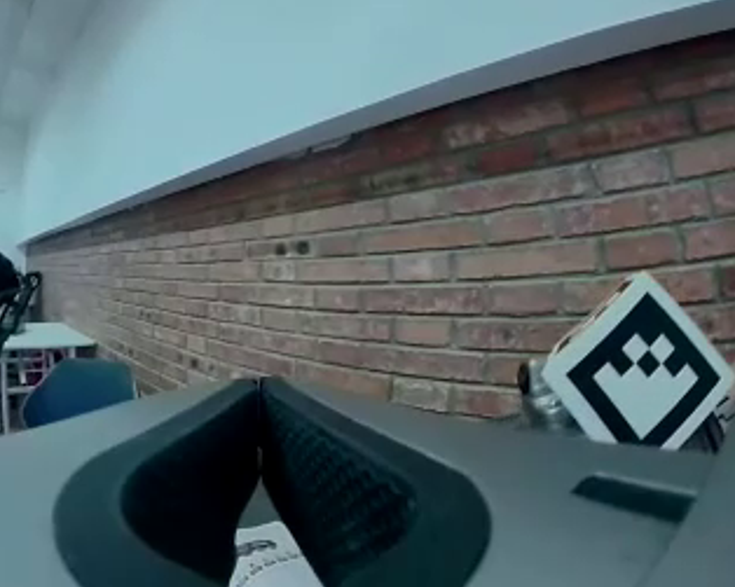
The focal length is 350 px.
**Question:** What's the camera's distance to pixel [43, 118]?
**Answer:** Approximately 233.4 centimetres

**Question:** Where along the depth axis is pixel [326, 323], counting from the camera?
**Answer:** Approximately 81.9 centimetres

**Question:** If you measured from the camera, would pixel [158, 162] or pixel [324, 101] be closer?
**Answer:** Pixel [324, 101]

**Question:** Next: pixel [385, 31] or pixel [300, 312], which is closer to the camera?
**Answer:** Pixel [385, 31]

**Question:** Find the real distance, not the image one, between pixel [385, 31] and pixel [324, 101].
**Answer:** Approximately 18.1 centimetres

